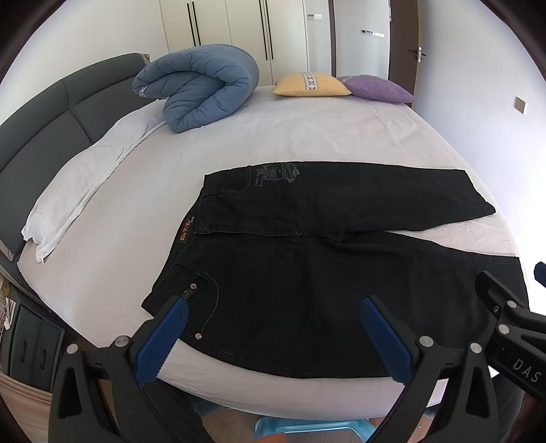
(1) Estimate how far from the lens the bed at [307, 136] is.
Solution: 0.656m
(2) What depth would a depth sensor at the camera report for the black pants at [307, 272]?
Solution: 0.319m
(3) If I drew a straight line from the point at [264, 65] to the black pants at [307, 272], how long would it be?
Solution: 2.900m
(4) Relative to the camera, is the point at [249, 108] nearer than the point at [170, 191]?
Solution: no
(5) How far away does the point at [234, 194] sit from the point where this was shot?
Solution: 0.440m
(6) If I drew a straight line from the point at [249, 108] to the point at [234, 194], how long would it be?
Solution: 0.712m
